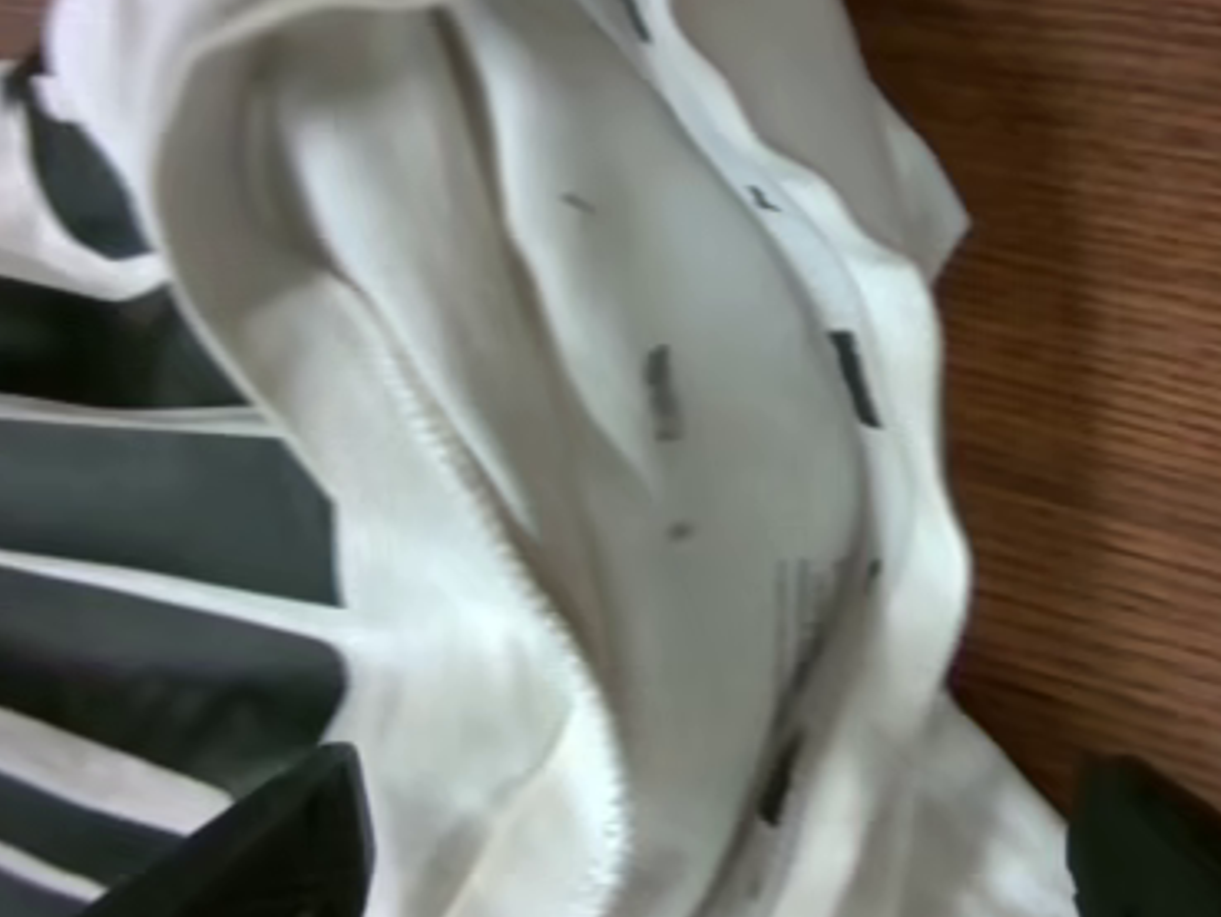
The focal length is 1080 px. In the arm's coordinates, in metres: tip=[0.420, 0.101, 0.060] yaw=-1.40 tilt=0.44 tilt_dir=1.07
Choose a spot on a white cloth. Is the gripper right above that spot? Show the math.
White cloth: pixel (550, 210)
Where the gripper would land: (867, 628)
Offset right in the image ≈ -0.034 m
Offset up in the image ≈ 0.051 m
Image right, in the arm's axes = (cos(yaw), sin(yaw)) = (cos(-1.40), sin(-1.40)) = (0.170, -0.985)
Image up, in the arm's axes = (-sin(yaw), cos(yaw)) = (0.985, 0.170)
Move = offset right × image right + offset up × image up = -0.034 × (0.170, -0.985) + 0.051 × (0.985, 0.170) = (0.044, 0.042) m
New position = tip + move = (0.420, 0.101) + (0.044, 0.042) = (0.464, 0.143) m
Distance to move = √(0.044² + 0.042²) = 0.061 m
Lined up (within 0.02 m)? 0.061 ≥ 0.02, so no
